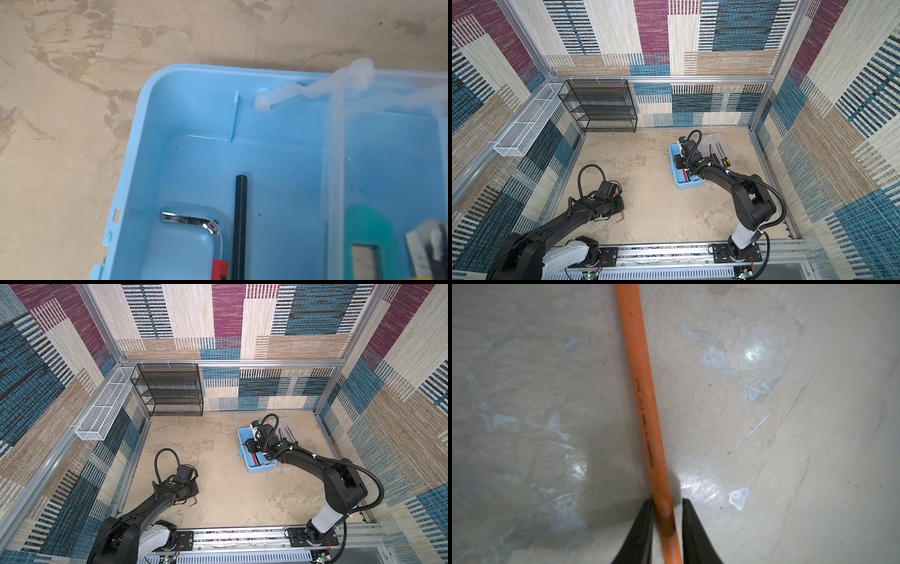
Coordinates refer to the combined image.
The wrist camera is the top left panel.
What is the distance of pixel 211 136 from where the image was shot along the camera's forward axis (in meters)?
0.24

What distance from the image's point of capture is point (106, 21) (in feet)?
0.97

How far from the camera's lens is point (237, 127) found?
0.756ft

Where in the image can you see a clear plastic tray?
(335, 192)

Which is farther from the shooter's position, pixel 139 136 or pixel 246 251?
pixel 246 251

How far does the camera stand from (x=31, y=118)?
0.806ft

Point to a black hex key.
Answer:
(239,247)

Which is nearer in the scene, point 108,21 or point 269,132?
point 269,132

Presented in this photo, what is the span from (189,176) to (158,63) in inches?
4.27

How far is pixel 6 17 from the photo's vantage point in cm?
29.7

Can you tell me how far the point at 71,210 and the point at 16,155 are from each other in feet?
0.25

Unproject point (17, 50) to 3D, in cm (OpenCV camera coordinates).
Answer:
(-21.5, -9.0, 27.8)

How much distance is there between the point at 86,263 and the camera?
196mm

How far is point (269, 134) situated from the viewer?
0.23 metres

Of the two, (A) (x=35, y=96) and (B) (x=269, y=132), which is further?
(A) (x=35, y=96)

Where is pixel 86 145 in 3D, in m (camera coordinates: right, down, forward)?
(-0.118, 0.004, 0.238)

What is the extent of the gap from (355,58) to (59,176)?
0.857 feet

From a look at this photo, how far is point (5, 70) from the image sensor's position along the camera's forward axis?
0.876 ft
